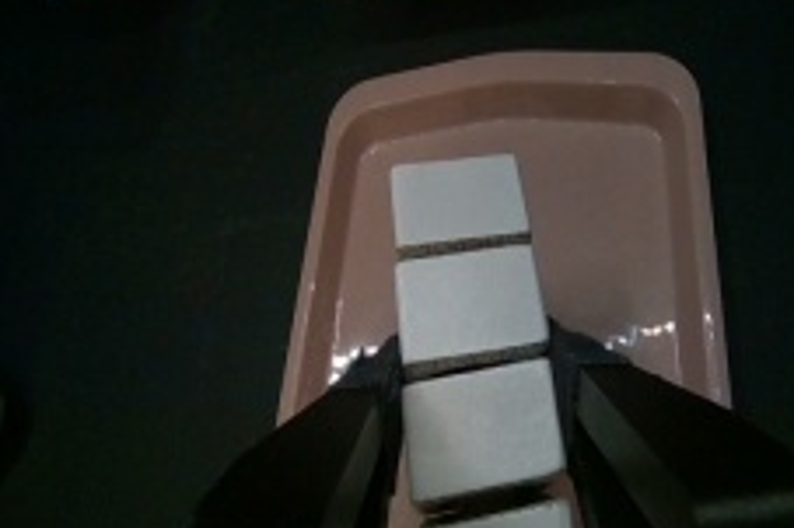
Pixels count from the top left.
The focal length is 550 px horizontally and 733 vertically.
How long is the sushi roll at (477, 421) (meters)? around 0.034 m
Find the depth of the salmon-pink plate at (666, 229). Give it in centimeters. Roughly 19.9 cm.
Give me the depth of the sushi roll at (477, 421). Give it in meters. Roughly 0.122 m from the viewpoint.
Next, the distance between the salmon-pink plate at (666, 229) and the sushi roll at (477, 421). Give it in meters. About 0.113 m, straight-line.
